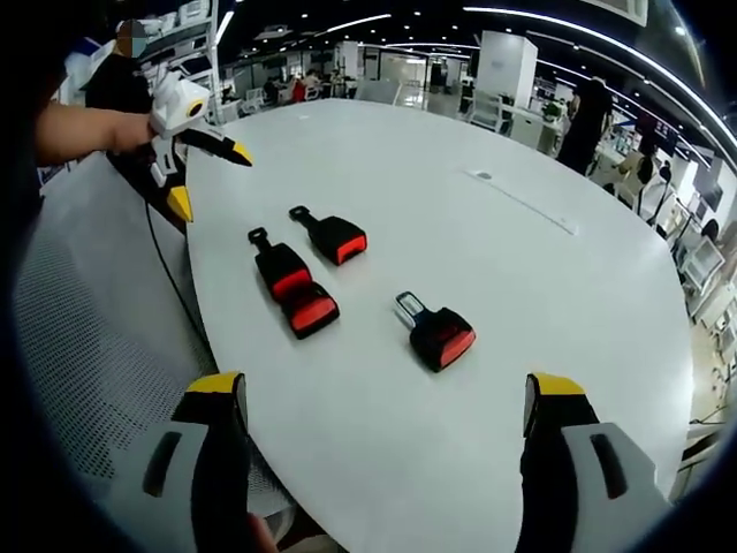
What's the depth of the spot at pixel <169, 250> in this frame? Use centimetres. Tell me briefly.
The spot at pixel <169, 250> lies at roughly 30.1 cm from the camera.
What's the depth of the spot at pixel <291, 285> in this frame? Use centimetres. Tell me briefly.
The spot at pixel <291, 285> lies at roughly 24.8 cm from the camera.
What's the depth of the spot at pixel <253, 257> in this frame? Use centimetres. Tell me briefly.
The spot at pixel <253, 257> lies at roughly 30.9 cm from the camera.
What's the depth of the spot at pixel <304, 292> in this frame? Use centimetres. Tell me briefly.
The spot at pixel <304, 292> lies at roughly 24.0 cm from the camera.
